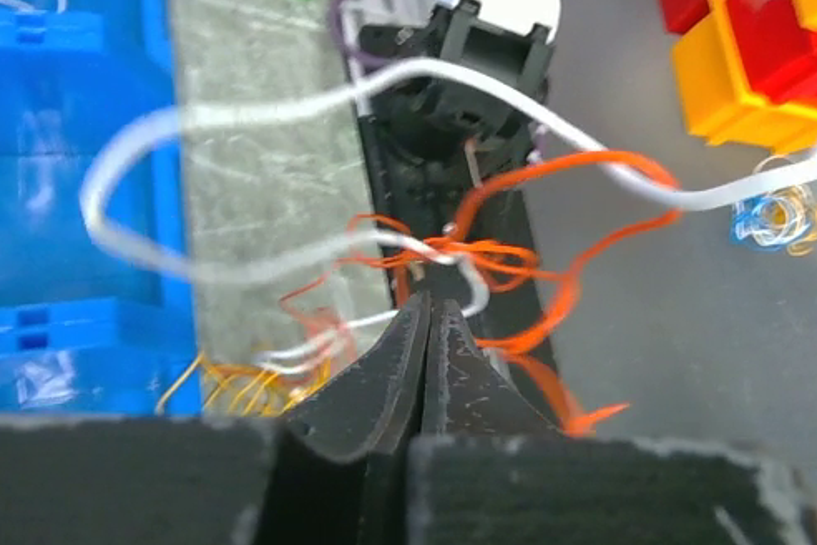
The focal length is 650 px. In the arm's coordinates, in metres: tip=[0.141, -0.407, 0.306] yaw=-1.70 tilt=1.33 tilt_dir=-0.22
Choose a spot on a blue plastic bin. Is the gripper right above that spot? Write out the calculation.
Blue plastic bin: at (34, 88)
Where the gripper would land: (286, 449)
Error right in the image ≈ -0.163 m
Error up in the image ≈ 0.164 m
Image right, in the arm's axes = (cos(yaw), sin(yaw)) = (cos(-1.70), sin(-1.70)) = (-0.129, -0.992)
Image up, in the arm's axes = (-sin(yaw), cos(yaw)) = (0.992, -0.129)
Move = error right × image right + error up × image up = -0.163 × (-0.129, -0.992) + 0.164 × (0.992, -0.129) = (0.184, 0.141) m
New position = tip + move = (0.141, -0.407) + (0.184, 0.141) = (0.325, -0.266) m
Distance to move = √(0.184² + 0.141²) = 0.232 m
Lined up (within 0.02 m)? 0.232 ≥ 0.02, so no
